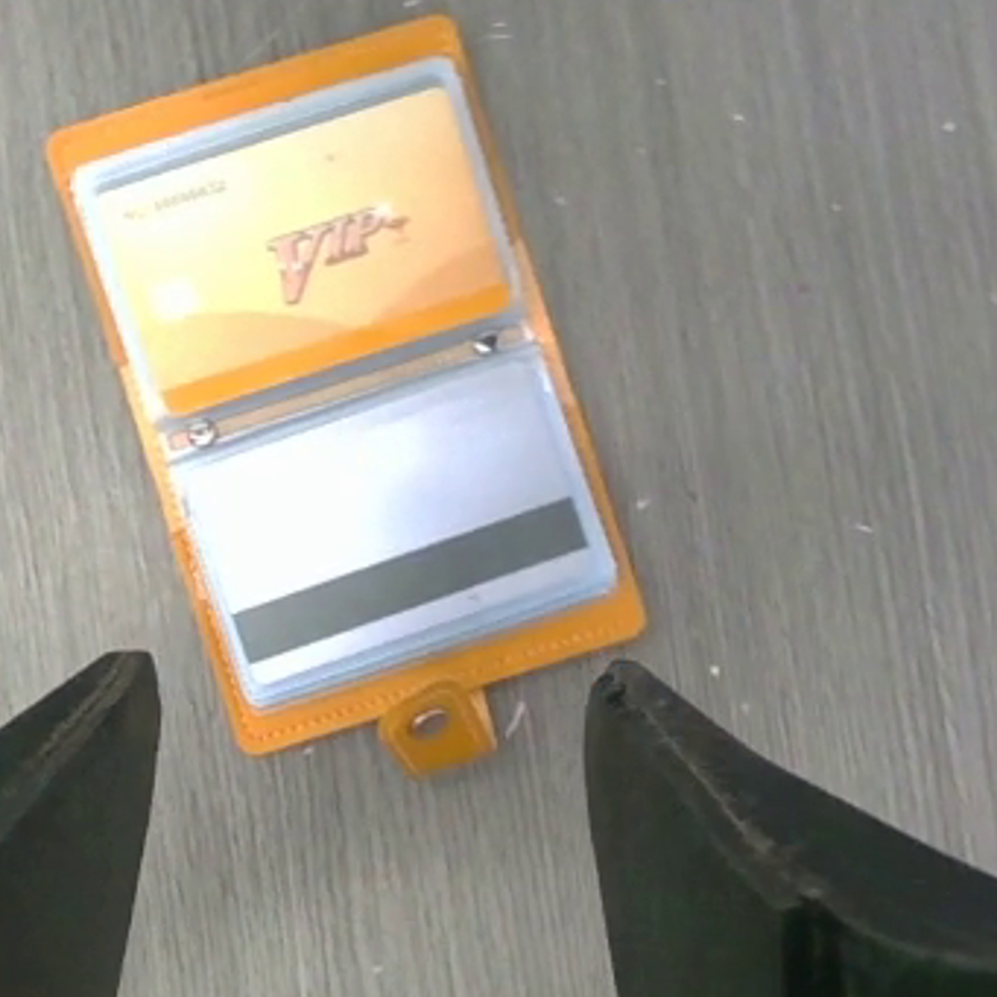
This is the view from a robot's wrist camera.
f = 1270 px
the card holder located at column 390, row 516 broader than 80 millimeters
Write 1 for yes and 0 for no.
1

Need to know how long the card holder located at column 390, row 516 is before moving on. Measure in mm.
171

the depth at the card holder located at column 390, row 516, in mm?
300

